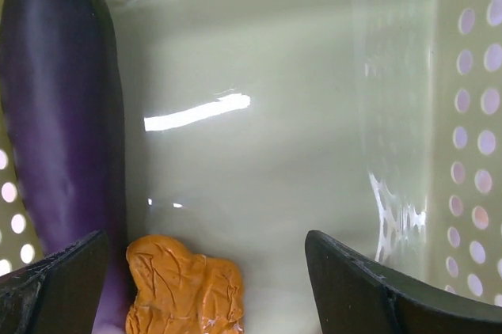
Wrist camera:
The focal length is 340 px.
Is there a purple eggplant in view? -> yes
